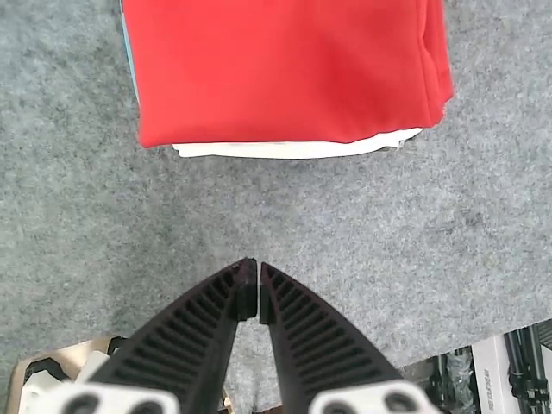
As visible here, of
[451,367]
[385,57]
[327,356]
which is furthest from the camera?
[451,367]

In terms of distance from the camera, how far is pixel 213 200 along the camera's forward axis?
0.835 feet

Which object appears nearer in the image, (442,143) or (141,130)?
(141,130)

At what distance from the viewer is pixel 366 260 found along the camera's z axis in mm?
281

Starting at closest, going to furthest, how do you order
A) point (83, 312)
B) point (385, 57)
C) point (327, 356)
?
point (327, 356), point (385, 57), point (83, 312)

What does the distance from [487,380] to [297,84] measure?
1198 millimetres

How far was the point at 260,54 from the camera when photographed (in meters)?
0.174

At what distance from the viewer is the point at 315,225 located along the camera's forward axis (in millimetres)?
269

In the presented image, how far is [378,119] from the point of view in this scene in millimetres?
179

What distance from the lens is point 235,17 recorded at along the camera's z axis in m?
0.173

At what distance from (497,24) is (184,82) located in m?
0.212

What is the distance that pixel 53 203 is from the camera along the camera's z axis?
0.240 m

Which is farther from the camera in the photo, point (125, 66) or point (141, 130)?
point (125, 66)

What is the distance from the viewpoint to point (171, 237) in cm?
25.6

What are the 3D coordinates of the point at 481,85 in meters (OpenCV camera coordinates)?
(0.134, -0.082, 0.264)

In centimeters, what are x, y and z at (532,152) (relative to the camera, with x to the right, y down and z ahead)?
(17.9, -4.0, 28.1)

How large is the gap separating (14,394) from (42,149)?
0.558 ft

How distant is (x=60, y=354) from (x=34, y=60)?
0.188 m

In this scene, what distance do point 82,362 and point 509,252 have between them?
12.60 inches

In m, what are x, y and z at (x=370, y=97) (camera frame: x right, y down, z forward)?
(0.038, -0.049, 0.173)

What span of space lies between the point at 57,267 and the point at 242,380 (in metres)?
0.149

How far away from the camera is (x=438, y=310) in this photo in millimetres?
299
